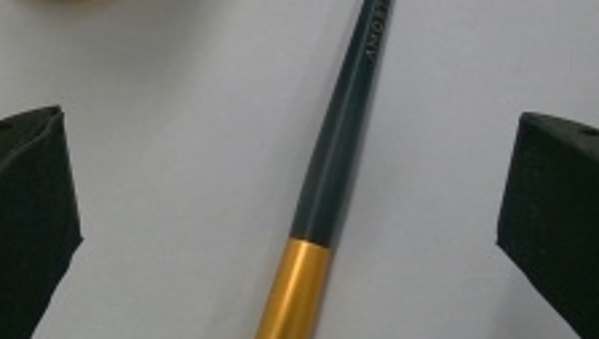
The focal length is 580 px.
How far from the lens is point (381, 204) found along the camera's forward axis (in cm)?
17.8

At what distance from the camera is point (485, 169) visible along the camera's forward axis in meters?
0.177

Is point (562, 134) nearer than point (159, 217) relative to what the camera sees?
Yes

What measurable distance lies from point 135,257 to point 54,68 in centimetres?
7.5

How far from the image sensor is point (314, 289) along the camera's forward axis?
6.49 inches

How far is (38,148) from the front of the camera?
0.088m

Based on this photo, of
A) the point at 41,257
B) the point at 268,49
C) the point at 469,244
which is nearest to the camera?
the point at 41,257

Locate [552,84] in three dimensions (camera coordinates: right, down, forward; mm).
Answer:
(75, -25, 181)

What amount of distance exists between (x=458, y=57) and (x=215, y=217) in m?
0.091

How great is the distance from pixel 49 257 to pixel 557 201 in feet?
0.270

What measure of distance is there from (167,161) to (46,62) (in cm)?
6.0

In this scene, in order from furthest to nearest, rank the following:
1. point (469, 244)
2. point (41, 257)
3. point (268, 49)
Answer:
point (268, 49) → point (469, 244) → point (41, 257)

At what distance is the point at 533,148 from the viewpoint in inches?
3.99

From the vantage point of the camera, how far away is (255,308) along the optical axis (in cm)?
17.4

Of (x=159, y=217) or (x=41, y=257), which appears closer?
(x=41, y=257)

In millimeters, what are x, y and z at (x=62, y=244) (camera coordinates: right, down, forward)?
(-40, 13, 96)

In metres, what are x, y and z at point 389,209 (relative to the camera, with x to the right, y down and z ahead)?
(0.027, 0.012, 0.177)

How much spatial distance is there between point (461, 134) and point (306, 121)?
1.86 inches

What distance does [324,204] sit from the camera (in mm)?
170

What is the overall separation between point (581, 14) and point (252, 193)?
11.4cm

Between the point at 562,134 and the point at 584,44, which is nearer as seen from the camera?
the point at 562,134

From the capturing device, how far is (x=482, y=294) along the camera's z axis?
168 mm

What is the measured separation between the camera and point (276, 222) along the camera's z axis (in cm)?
18.0
